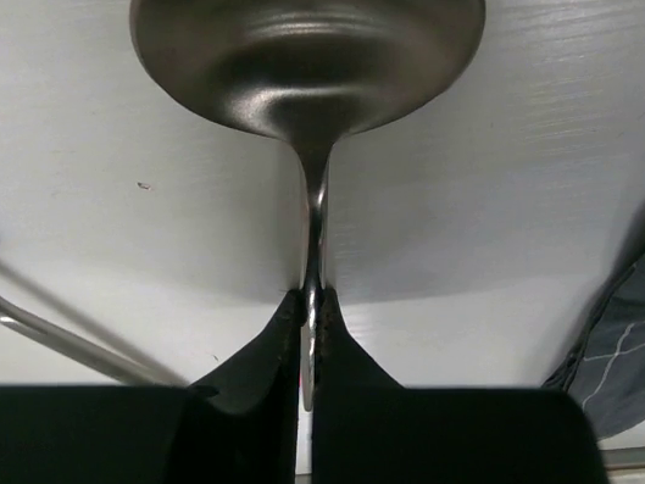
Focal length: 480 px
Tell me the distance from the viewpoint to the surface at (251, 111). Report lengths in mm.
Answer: Its depth is about 87 mm.
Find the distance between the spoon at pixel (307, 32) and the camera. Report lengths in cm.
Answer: Roughly 7.5 cm from the viewpoint.
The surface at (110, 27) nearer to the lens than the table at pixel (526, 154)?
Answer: yes
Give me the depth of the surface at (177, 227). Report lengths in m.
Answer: Its depth is about 0.119 m.
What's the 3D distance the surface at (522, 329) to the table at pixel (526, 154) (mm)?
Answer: It comes to 88 mm.
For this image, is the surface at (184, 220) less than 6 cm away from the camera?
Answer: no
